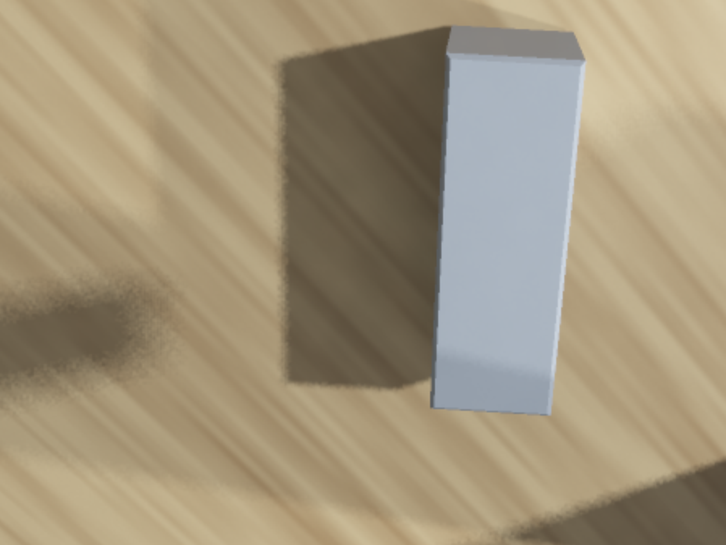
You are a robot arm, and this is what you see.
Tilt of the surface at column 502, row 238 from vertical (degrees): 90
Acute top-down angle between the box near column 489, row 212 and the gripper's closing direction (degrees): 87
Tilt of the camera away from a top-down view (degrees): 24
